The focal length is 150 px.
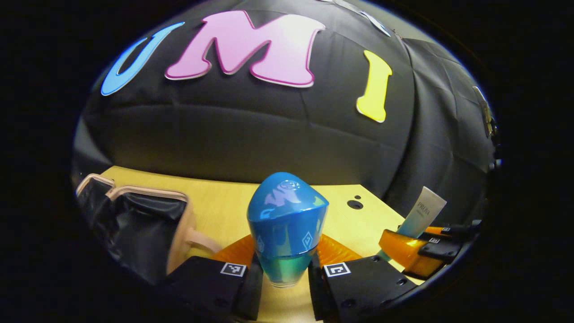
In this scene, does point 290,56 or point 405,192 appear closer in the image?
point 290,56

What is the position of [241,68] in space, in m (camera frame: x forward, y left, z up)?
(0.245, 0.101, 0.246)

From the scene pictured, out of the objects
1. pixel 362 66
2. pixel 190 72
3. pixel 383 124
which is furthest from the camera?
pixel 383 124

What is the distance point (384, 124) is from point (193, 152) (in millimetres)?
630

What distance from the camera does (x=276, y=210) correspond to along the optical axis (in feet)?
0.219

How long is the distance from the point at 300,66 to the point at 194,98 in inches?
10.43

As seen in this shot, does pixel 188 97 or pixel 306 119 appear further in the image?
pixel 306 119

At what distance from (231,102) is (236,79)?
6.6 centimetres

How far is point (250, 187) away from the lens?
408 mm

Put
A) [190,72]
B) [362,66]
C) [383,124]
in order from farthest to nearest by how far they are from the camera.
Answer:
1. [383,124]
2. [362,66]
3. [190,72]

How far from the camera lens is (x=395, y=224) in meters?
0.331

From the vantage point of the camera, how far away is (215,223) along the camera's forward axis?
0.256 meters

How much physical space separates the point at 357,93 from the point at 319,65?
0.499 feet

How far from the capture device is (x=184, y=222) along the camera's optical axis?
0.154 m

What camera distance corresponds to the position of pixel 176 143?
11.22 inches

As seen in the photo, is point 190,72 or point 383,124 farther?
point 383,124

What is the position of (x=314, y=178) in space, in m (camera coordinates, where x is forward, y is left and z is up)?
(0.455, -0.090, -0.053)

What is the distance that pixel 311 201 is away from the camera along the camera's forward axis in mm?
71

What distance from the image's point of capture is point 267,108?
1.025 feet

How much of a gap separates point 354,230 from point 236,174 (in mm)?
360

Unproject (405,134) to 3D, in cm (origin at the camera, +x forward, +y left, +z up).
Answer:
(46.9, -53.8, 15.1)

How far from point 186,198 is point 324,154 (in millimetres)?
371

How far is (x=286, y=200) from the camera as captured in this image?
0.071 m
